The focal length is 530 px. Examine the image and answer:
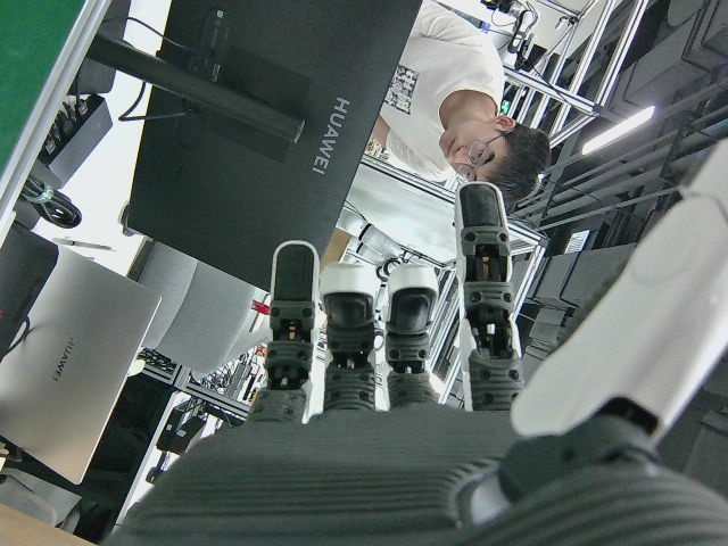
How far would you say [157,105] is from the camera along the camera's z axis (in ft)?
2.461

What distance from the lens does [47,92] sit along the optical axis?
294 millimetres

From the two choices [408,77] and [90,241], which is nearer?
[90,241]

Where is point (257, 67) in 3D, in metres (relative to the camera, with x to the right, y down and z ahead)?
(-0.146, -0.283, 0.713)

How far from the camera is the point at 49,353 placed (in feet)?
2.715

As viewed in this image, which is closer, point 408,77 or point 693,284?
point 693,284

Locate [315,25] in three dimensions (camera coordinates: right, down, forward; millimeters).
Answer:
(-65, -326, 684)

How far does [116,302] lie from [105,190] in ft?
0.800

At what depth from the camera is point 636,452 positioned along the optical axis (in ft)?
0.230

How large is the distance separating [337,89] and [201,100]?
0.575 ft

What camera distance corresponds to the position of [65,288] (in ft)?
2.732

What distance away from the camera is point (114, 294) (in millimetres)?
818

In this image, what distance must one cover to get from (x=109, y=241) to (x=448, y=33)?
1031 millimetres

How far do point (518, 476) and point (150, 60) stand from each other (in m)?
0.697

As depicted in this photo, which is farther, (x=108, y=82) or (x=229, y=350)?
(x=229, y=350)

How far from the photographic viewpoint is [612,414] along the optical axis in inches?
3.00

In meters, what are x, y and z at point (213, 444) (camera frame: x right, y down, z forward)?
(-0.029, 0.032, 0.101)

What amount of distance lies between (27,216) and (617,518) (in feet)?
2.698

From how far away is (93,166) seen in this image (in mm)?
878

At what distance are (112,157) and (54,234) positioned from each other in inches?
6.78

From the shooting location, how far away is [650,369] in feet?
0.247

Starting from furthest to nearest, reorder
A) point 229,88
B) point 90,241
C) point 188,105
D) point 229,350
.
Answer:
1. point 229,350
2. point 90,241
3. point 188,105
4. point 229,88

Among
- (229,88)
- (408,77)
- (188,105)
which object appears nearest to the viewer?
(229,88)
